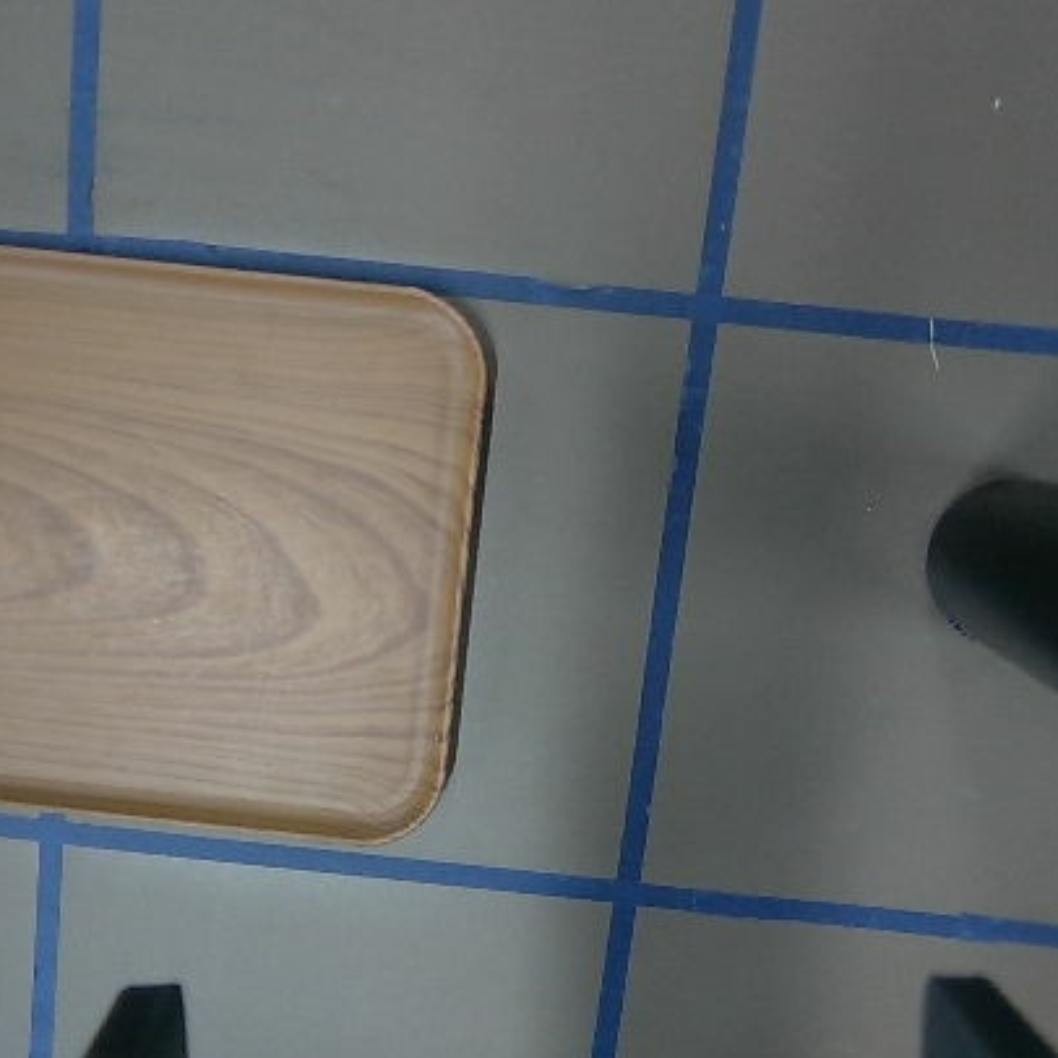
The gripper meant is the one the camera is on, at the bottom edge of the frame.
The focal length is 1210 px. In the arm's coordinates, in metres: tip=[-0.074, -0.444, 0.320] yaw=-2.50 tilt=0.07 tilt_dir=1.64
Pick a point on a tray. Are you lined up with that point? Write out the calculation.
Tray: at (66, 532)
Going straight down, the gripper lands at: (515, 585)
Error right in the picture ≈ -0.180 m
Error up in the picture ≈ 0.022 m
Picture right, in the arm's axes = (cos(yaw), sin(yaw)) = (cos(-2.50), sin(-2.50)) = (-0.801, -0.598)
Picture up, in the arm's axes = (-sin(yaw), cos(yaw)) = (0.598, -0.801)
Move = error right · picture right + error up · picture up = -0.180 · (-0.801, -0.598) + 0.022 · (0.598, -0.801) = (0.157, 0.090) m
Target = tip + move = (-0.074, -0.444) + (0.157, 0.090) = (0.083, -0.354) m
Distance to move = √(0.157² + 0.090²) = 0.181 m
Lined up (within 0.02 m)? 0.181 ≥ 0.02, so no
